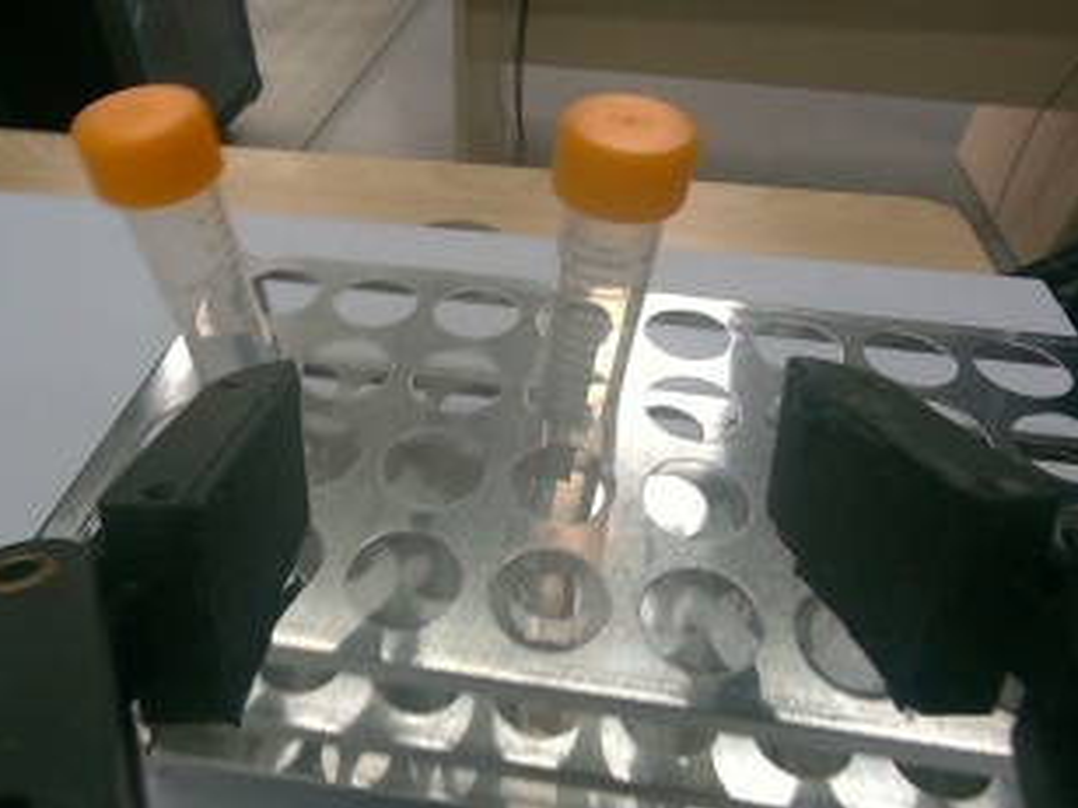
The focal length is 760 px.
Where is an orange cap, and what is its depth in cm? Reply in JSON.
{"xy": [628, 138], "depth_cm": 10.9}
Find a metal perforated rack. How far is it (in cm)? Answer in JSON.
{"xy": [582, 662], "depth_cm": 9.8}
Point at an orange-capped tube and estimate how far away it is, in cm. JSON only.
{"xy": [145, 131], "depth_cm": 11.6}
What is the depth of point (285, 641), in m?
0.101
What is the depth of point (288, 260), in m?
0.184
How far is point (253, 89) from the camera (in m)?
1.887
